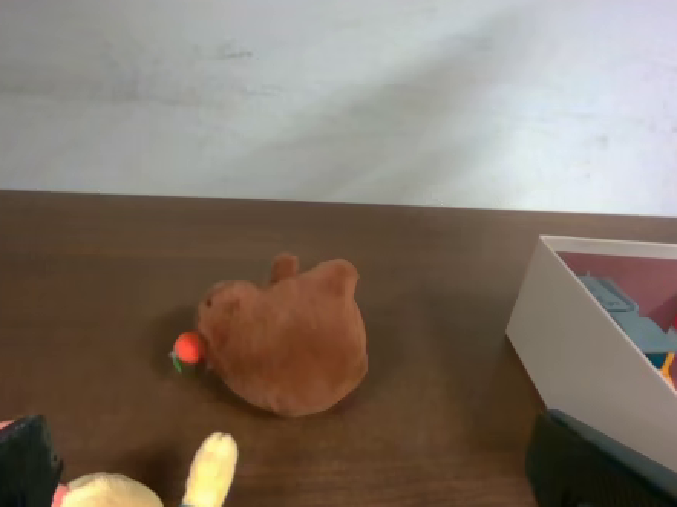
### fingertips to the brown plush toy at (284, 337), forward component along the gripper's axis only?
Around 17.7 cm forward.

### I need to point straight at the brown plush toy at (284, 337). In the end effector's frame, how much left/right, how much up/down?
Go 0.7 cm left and 9.9 cm down.

